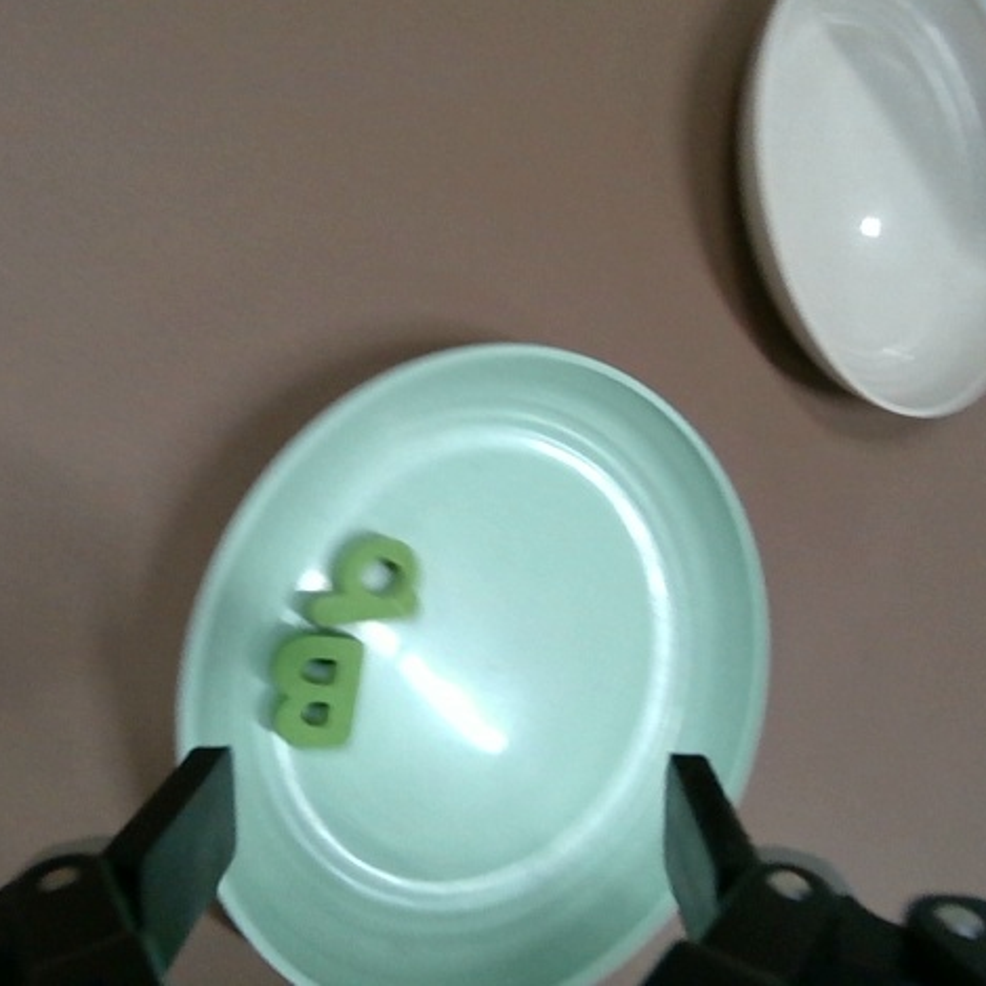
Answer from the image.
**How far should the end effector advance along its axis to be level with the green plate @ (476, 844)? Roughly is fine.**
For the fingertips to be even with the green plate, the arm must advance 88 mm.

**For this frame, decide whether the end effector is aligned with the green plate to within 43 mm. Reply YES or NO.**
NO.

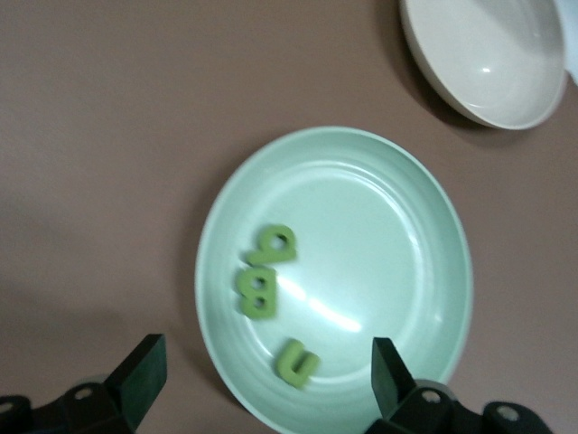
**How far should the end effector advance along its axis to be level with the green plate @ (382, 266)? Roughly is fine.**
For the fingertips to be even with the green plate, the arm must advance 98 mm.

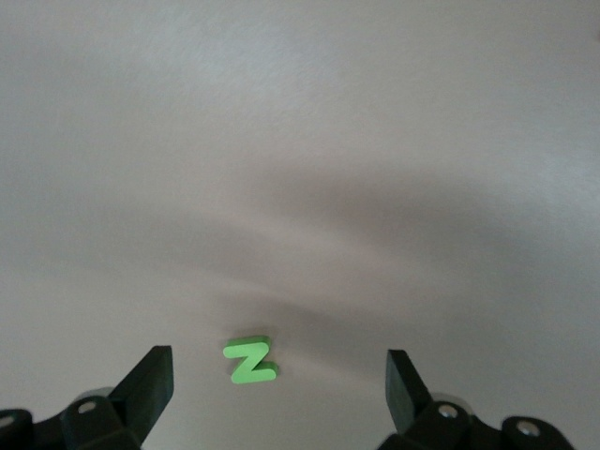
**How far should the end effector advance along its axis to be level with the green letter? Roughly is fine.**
For the fingertips to be even with the green letter, the arm must advance 79 mm.

